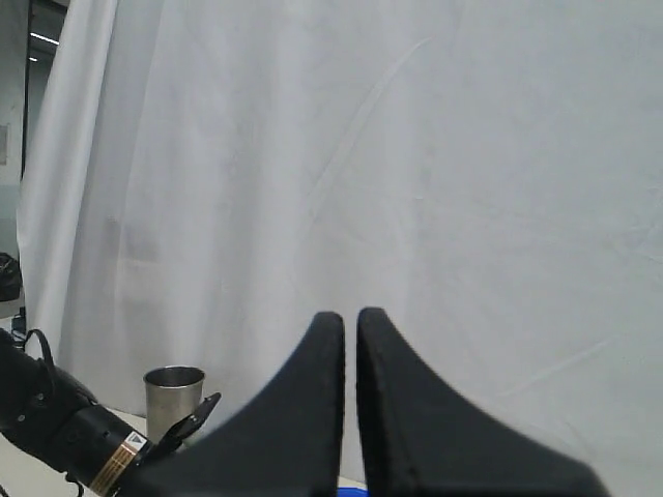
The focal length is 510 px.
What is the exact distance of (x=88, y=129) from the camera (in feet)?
2.895

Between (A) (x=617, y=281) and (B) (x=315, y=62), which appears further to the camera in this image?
(B) (x=315, y=62)

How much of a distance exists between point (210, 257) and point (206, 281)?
4.3cm

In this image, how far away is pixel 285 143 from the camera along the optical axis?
0.780 meters

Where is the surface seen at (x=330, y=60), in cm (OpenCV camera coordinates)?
(0.1, -24.0, 73.9)

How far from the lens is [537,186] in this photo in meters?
0.646

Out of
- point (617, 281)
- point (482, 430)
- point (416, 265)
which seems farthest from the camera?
point (416, 265)

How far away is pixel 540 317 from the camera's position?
26.06 inches

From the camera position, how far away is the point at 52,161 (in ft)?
2.909

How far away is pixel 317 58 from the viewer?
74.6 centimetres

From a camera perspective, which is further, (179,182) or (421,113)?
(179,182)

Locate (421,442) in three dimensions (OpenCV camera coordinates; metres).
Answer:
(0.011, 0.026, 0.062)

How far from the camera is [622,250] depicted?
615mm

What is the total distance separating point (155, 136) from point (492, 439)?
887mm

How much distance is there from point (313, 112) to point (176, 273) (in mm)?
374

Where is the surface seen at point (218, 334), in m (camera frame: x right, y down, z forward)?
(-0.192, 0.184, 0.872)

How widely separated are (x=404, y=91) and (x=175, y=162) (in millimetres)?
404

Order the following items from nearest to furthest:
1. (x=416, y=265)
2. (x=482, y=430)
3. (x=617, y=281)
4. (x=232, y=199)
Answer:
(x=482, y=430), (x=617, y=281), (x=416, y=265), (x=232, y=199)

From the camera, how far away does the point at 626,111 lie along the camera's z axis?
60.0cm

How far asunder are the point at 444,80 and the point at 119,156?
1.884 ft

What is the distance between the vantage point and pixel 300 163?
0.775 meters

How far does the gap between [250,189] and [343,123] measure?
18.8 cm

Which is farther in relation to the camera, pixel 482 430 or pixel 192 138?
pixel 192 138
